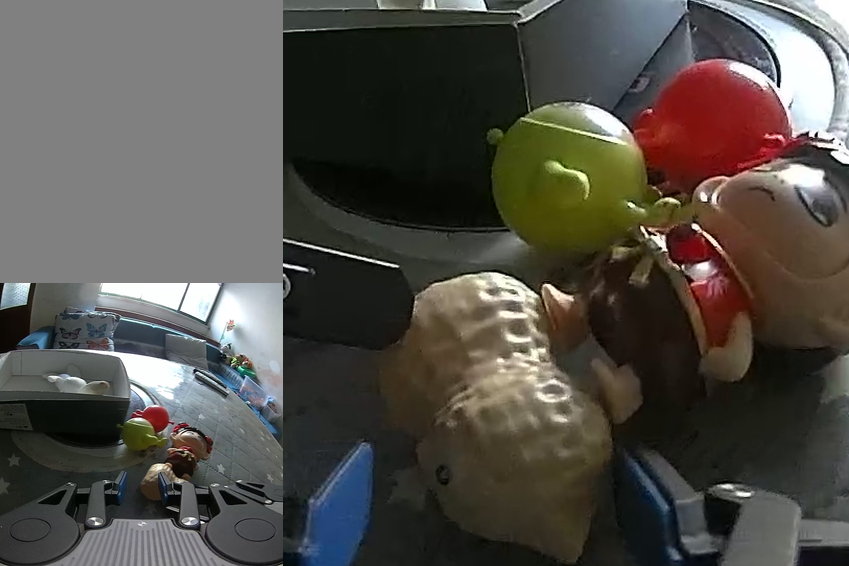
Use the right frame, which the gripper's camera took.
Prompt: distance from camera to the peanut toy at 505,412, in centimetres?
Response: 13.5 cm.

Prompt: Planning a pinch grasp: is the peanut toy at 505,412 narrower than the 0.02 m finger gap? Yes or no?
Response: No.

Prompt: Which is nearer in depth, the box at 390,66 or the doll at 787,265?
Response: The doll.

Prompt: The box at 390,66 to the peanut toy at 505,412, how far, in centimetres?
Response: 16.5 cm.

